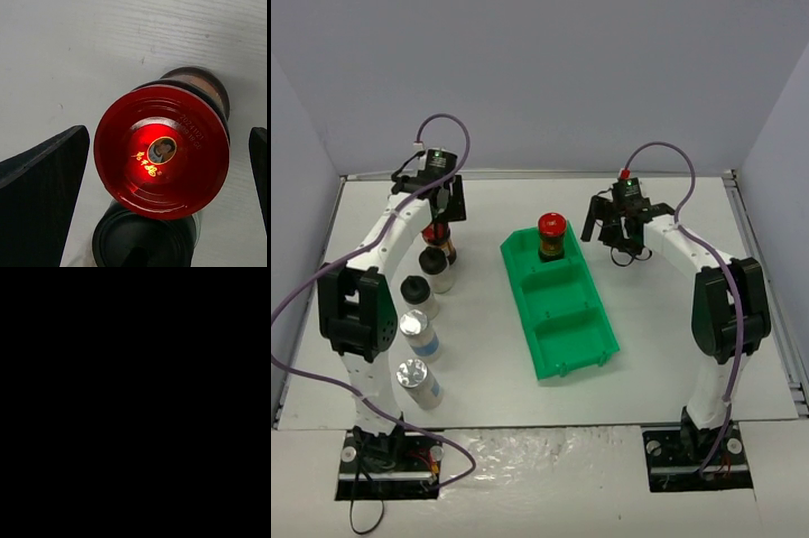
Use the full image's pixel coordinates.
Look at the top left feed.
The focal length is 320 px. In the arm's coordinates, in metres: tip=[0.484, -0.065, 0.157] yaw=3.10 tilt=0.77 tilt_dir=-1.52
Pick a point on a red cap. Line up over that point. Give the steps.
Red cap: pixel (161, 151)
Where the gripper would land: (169, 132)
Offset right in the picture ≈ -0.003 m
Offset up in the picture ≈ -0.008 m
Picture right, in the arm's axes = (cos(yaw), sin(yaw)) = (cos(3.10), sin(3.10)) = (-0.999, 0.042)
Picture up, in the arm's axes = (-sin(yaw), cos(yaw)) = (-0.042, -0.999)
Move = offset right × picture right + offset up × picture up = -0.003 × (-0.999, 0.042) + (-0.008) × (-0.042, -0.999) = (0.003, 0.008) m
Goal = tip + move = (0.484, -0.065) + (0.003, 0.008) = (0.487, -0.057) m
Length of the move = √(0.003² + 0.008²) = 0.009 m
Lined up before moving (within 0.02 m)? 0.009 < 0.02, so yes
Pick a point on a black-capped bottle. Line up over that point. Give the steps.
Black-capped bottle: pixel (143, 248)
Where the gripper would land: (169, 132)
Offset right in the picture ≈ -0.018 m
Offset up in the picture ≈ -0.075 m
Picture right, in the arm's axes = (cos(yaw), sin(yaw)) = (cos(3.10), sin(3.10)) = (-0.999, 0.042)
Picture up, in the arm's axes = (-sin(yaw), cos(yaw)) = (-0.042, -0.999)
Move = offset right × picture right + offset up × picture up = -0.018 × (-0.999, 0.042) + (-0.075) × (-0.042, -0.999) = (0.021, 0.074) m
Goal = tip + move = (0.484, -0.065) + (0.021, 0.074) = (0.505, 0.009) m
Length of the move = √(0.021² + 0.074²) = 0.077 m
Lined up before moving (within 0.02 m)? 0.077 ≥ 0.02, so no
